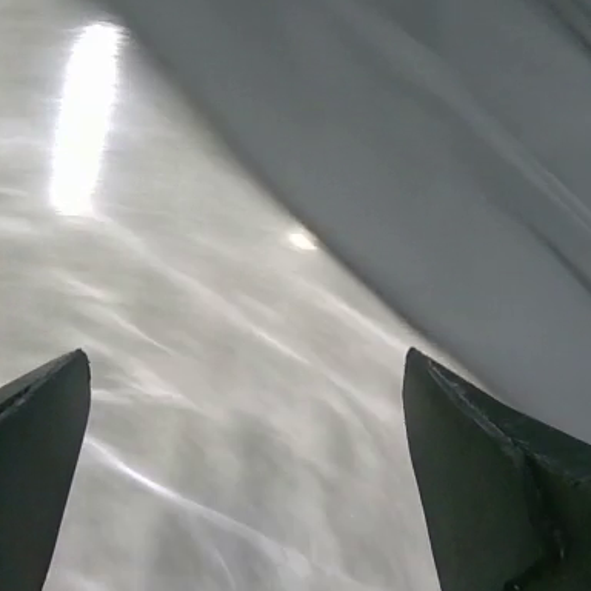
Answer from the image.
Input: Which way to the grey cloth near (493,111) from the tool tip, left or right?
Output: right
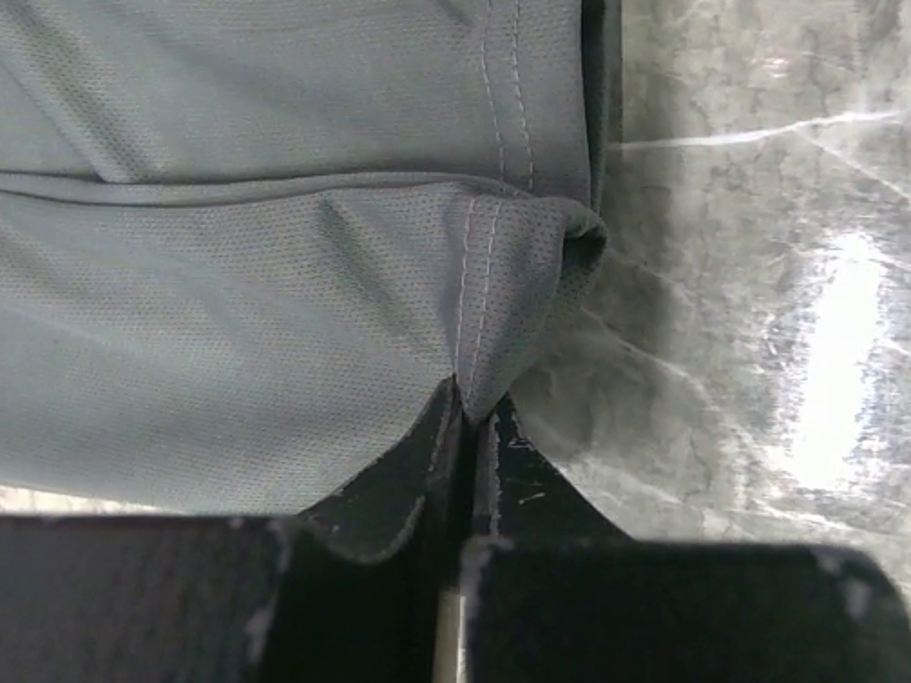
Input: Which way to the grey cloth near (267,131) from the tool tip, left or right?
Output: left
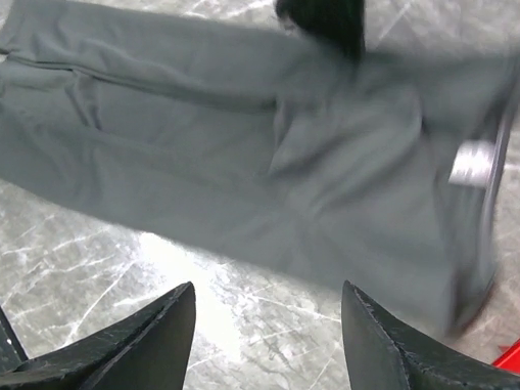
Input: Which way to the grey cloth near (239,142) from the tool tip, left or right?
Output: left
